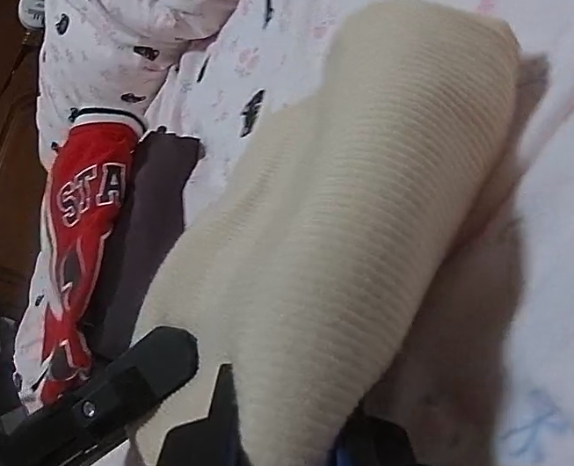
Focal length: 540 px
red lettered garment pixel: (88, 209)
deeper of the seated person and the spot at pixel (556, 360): not found
